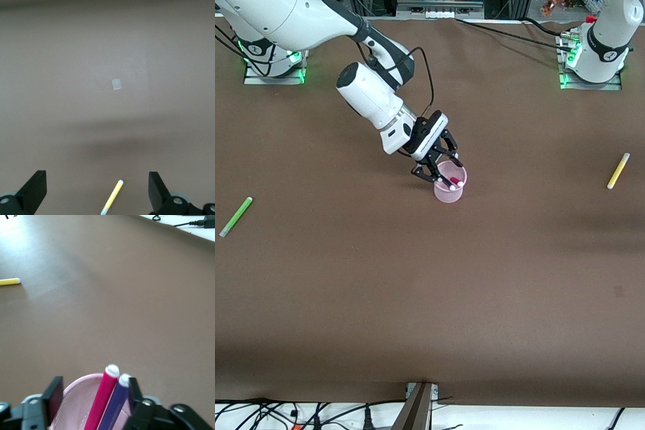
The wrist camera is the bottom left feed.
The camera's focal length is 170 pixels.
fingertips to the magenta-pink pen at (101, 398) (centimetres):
2.0
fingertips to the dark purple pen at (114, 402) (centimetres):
2.6
